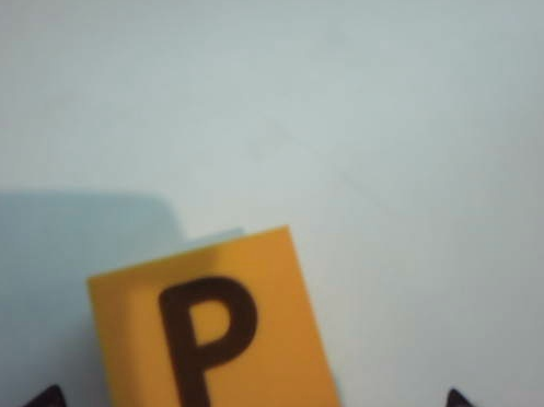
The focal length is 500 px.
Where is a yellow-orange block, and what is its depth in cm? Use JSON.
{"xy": [217, 350], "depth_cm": 11.6}
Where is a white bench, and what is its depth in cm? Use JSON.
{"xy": [435, 108], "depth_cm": 20.5}
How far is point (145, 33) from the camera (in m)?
0.183
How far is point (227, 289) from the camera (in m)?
0.120
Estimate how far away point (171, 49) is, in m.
0.184
